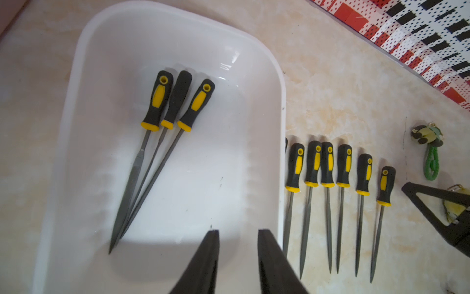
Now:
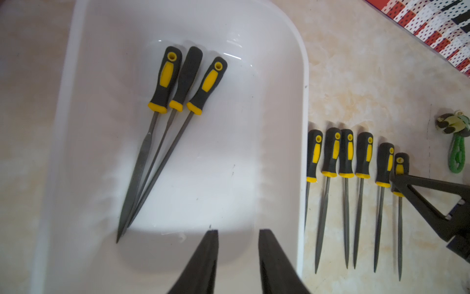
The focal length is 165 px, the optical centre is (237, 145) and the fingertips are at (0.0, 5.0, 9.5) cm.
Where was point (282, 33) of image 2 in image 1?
[261, 61]
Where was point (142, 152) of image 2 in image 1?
[134, 167]
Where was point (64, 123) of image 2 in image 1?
[64, 145]
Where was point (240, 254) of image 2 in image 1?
[228, 261]
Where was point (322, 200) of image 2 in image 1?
[305, 208]
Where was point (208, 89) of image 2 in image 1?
[197, 109]
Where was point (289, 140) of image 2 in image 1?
[270, 155]
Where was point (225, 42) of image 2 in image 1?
[213, 65]
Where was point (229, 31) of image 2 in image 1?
[216, 56]
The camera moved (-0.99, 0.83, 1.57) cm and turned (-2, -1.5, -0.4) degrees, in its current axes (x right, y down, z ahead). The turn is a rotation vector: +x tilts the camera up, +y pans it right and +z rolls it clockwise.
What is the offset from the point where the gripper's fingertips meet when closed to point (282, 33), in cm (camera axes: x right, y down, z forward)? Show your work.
In image 1: (261, 61)
Lens distortion: small
Corrected for the turn = (261, 61) rotated by (2, 1.5, 0.4) degrees = (267, 53)
Parallax in y = 53 - 33 = 20 px
Pixels from centre = 53 - 145 = -92 px
Depth = (focal length * move down - pixels from centre * move ahead) / parallax = (165 * 0.83 - (-92) * 1.57) / 20 = (136.95 - (-144.44)) / 20 = 281.39 / 20 = 14.1 cm
Right of the camera ≈ 3.8 cm
Down from the camera ≈ -8.9 cm
From the fingertips = (right, down, depth) - fingertips = (3.8, -8.9, 14.1) - (0.0, 5.0, 9.5) = (3.8, -13.9, 4.6) cm
Between the fingers? no
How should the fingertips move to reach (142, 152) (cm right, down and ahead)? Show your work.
In image 1: (134, 167)
Lens distortion: small
Corrected for the turn = (134, 167) rotated by (2, 1.5, 0.4) degrees = (140, 160)
Parallax in y = 160 - 152 = 8 px, too small to triangulate
Depth ≈ 15.7 cm
Right of the camera = (x - centre x) * depth / focal length = (142 - 237) * 15.7 / 165 = -9.0 cm
Down from the camera = (y - centre y) * depth / focal length = (152 - 145) * 15.7 / 165 = 0.7 cm
From the fingertips = (right, down, depth) - fingertips = (-9.0, 0.7, 15.7) - (0.0, 5.0, 9.5) = (-9.0, -4.3, 6.2) cm
Between the fingers? no
